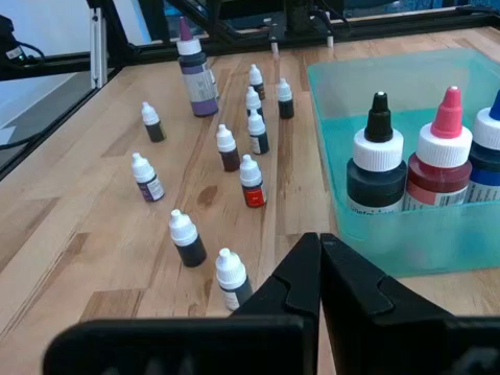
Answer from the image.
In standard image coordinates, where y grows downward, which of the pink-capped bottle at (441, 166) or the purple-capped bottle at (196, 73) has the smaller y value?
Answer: the purple-capped bottle
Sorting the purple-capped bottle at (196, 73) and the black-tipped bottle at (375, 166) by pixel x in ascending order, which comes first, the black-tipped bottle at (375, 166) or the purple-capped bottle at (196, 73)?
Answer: the purple-capped bottle
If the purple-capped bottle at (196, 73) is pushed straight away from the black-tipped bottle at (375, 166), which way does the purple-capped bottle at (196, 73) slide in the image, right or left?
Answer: left
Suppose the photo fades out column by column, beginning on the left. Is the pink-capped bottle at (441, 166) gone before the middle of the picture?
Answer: no
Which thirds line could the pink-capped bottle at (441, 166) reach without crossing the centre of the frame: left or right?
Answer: right
